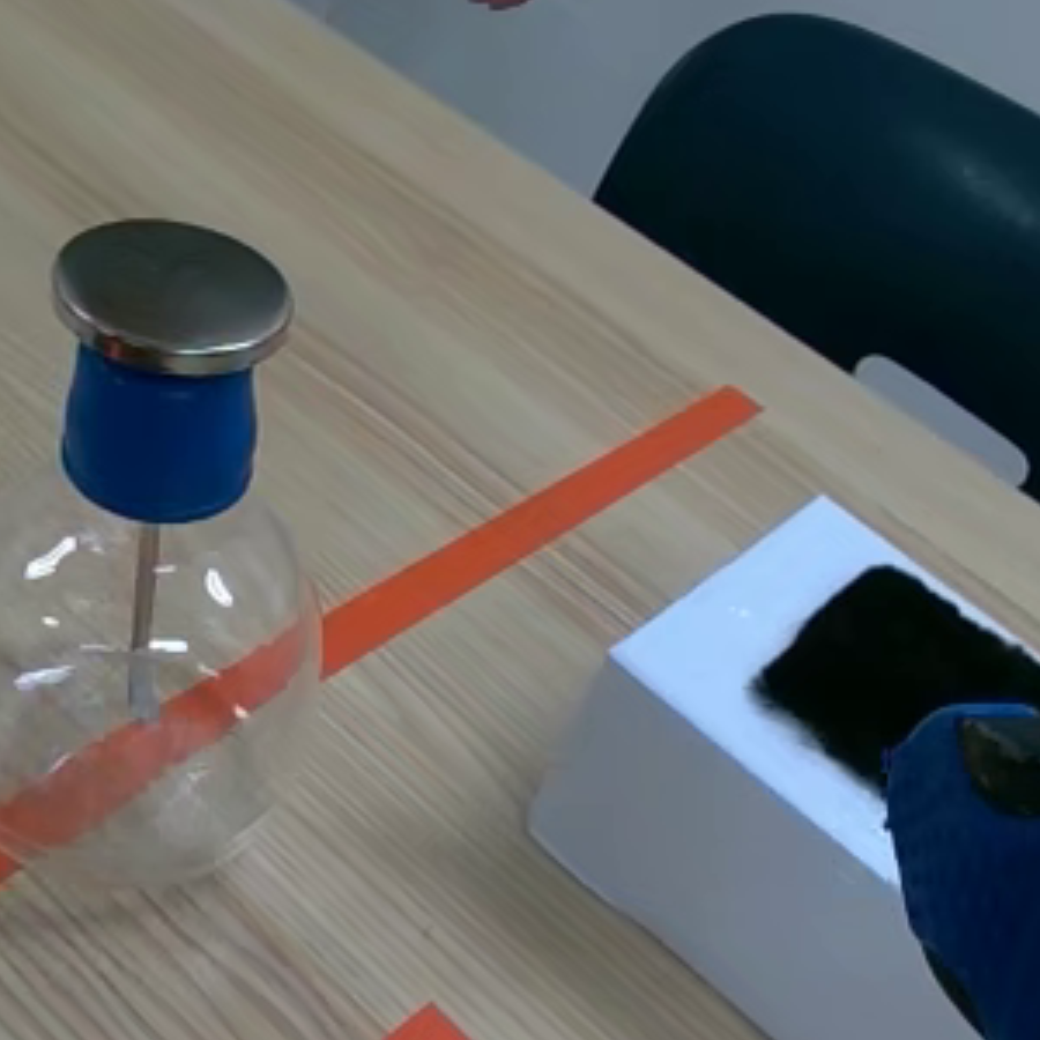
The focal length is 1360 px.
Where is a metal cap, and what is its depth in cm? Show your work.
Position in the image: (178, 299)
Opposite edges: (52, 278), (288, 317)
Apparent size = sqrt((288 - 52)^2 + (317 - 278)^2) = 239 px
Physical size ≈ 4.6 cm
Depth = focal length * physical size / apparent size = 1360 * 4.6 / 239 = 26.2 cm
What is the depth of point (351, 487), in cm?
48.1
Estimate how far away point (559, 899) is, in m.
0.390
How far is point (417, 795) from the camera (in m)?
0.401
